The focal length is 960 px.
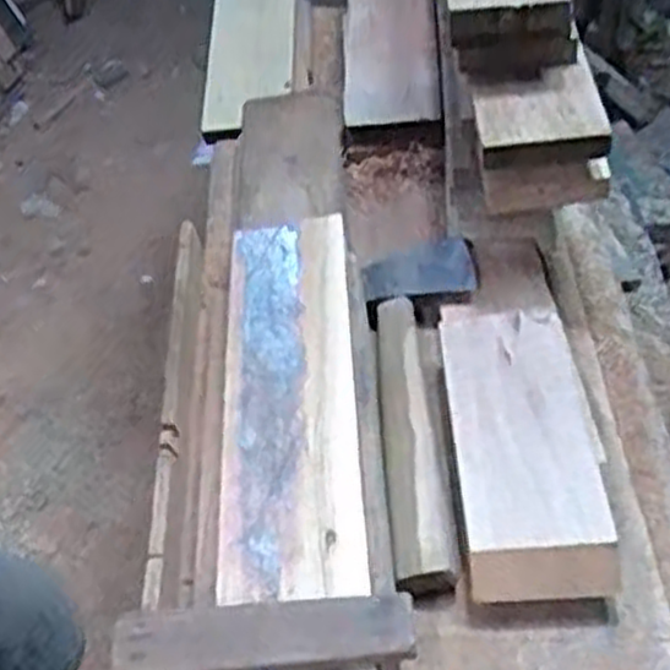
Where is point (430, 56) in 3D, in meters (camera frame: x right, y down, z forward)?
(0.111, -0.324, 1.121)

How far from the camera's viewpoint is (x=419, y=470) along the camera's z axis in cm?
78.1

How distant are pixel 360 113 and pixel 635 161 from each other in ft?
2.62

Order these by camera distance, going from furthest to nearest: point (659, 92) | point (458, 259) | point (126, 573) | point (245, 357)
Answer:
point (659, 92) > point (126, 573) > point (458, 259) > point (245, 357)

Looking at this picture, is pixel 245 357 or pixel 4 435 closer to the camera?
pixel 245 357

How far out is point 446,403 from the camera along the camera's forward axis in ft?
2.65

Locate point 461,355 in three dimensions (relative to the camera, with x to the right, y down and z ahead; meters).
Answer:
(0.111, 0.018, 0.848)

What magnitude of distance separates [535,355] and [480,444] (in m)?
0.11

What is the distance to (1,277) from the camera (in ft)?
6.55

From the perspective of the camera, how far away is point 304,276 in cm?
86.9

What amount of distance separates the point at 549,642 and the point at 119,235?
4.923ft

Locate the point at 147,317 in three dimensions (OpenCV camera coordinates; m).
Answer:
(-0.359, -0.033, 1.824)

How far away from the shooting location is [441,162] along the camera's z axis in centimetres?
108.4

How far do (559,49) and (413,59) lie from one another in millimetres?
298

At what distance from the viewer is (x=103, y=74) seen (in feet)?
8.47

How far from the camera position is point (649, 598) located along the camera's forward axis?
2.375ft

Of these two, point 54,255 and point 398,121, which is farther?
point 54,255

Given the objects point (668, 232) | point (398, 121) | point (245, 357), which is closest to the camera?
point (245, 357)

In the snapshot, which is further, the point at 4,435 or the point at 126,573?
the point at 4,435

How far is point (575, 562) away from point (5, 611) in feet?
1.44

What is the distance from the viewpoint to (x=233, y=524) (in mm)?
686

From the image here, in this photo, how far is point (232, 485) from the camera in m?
0.71

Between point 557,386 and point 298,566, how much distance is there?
0.948 ft
